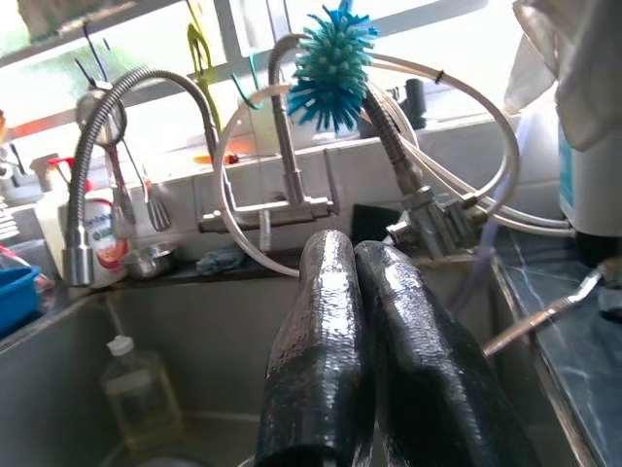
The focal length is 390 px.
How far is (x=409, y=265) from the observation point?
82mm

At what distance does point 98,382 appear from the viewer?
53.3 centimetres

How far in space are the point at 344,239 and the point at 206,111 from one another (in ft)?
1.400

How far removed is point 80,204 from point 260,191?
0.748 ft

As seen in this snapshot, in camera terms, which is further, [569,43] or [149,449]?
[149,449]

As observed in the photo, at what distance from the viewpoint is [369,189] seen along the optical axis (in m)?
0.475

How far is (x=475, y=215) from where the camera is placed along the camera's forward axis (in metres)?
0.293

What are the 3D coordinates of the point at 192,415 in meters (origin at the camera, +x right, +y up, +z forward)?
(-0.180, -0.287, 0.586)

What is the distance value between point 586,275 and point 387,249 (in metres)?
0.300

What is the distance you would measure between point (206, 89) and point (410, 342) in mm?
503

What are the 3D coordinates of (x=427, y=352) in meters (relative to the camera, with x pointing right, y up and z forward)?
(0.018, -0.019, 0.060)

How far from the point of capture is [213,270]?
0.512m

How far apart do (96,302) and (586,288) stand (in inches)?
22.96

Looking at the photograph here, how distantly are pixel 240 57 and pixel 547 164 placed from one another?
382mm

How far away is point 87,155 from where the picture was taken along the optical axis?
0.355 metres

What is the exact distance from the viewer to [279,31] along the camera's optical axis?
21.43 inches

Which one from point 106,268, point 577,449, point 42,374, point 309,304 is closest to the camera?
point 309,304

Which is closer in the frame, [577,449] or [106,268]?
[577,449]

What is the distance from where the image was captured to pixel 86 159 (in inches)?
13.95

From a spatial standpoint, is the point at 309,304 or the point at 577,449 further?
the point at 577,449

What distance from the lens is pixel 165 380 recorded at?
21.77 inches

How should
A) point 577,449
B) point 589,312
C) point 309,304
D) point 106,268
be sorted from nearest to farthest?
point 309,304 → point 577,449 → point 589,312 → point 106,268

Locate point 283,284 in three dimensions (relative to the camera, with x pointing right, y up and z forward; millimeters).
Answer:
(-34, -71, 483)
